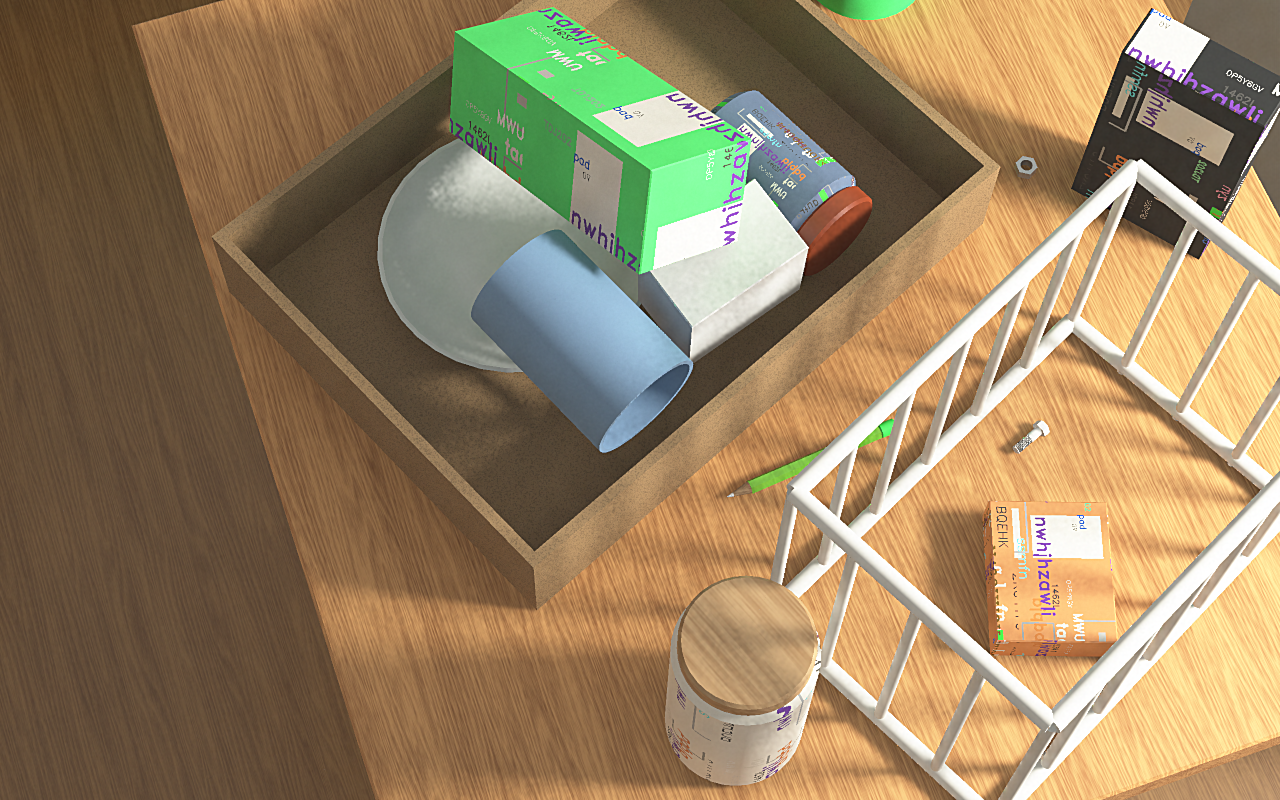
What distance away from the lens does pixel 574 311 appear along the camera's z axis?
1.345 metres

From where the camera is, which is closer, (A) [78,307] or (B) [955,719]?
(B) [955,719]

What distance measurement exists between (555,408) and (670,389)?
107 millimetres

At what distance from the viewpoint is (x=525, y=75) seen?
1391 mm

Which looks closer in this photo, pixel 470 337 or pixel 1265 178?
pixel 470 337

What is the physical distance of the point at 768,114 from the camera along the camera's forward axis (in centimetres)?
148.8

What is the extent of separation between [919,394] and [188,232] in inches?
38.43

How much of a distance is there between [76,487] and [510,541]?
874 millimetres

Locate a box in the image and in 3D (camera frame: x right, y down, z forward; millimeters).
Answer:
(727, 280), at (52, -72, 1386)

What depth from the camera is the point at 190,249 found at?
2220 mm

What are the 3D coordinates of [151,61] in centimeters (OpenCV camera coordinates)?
(-33.5, -23.2, 158.3)

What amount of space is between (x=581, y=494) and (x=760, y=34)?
363 mm

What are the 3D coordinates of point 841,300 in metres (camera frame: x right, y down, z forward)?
(0.125, -0.062, 1.430)

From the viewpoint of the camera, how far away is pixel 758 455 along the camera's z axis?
1.467 meters

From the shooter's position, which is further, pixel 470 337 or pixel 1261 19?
pixel 1261 19

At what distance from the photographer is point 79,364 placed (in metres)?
2.168

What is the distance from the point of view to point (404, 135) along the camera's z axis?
1517 mm

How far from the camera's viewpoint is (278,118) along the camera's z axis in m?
1.565
